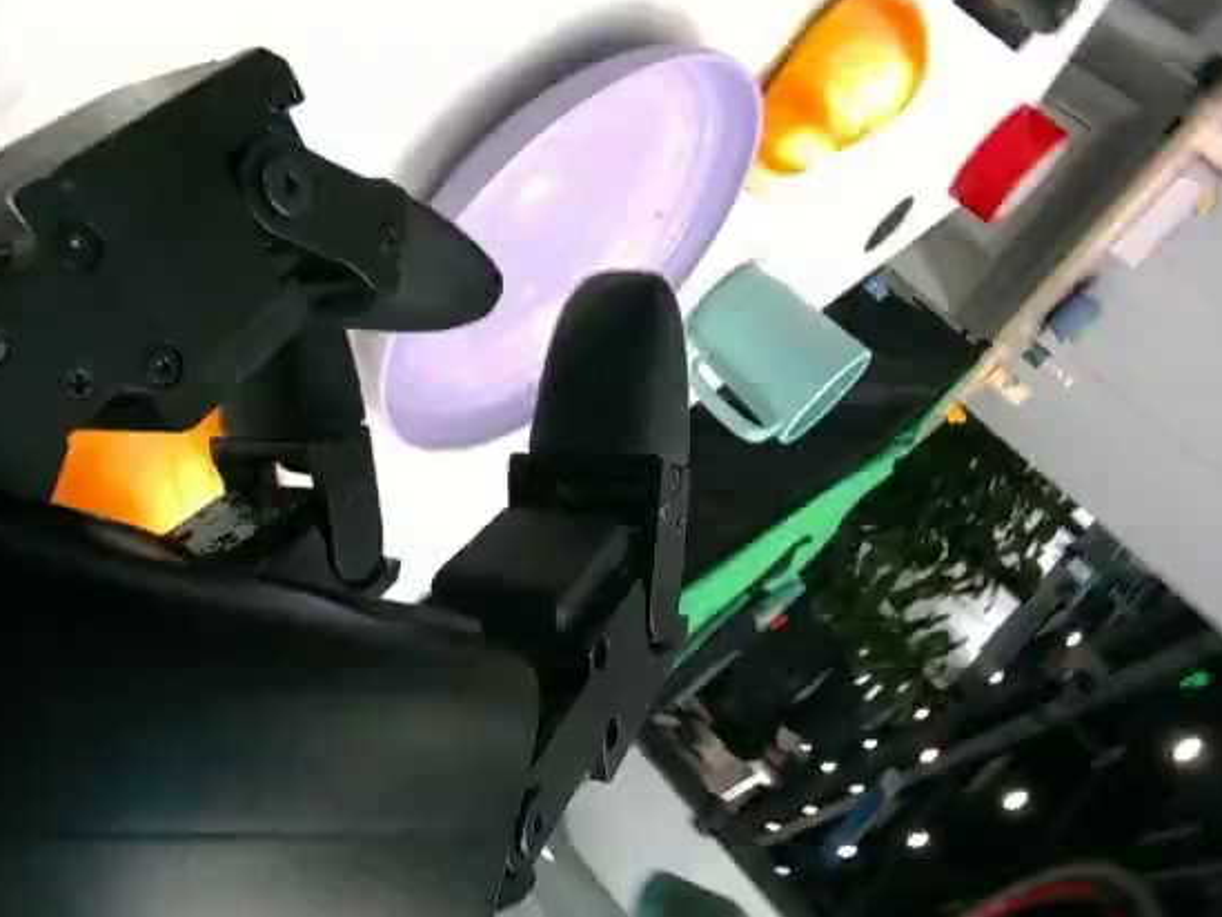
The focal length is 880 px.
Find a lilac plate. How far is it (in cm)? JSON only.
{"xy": [613, 174], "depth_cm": 34.6}
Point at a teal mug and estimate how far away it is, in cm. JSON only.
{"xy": [762, 343], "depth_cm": 52.6}
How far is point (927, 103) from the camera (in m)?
0.56
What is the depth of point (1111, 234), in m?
2.01
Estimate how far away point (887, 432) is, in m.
1.11
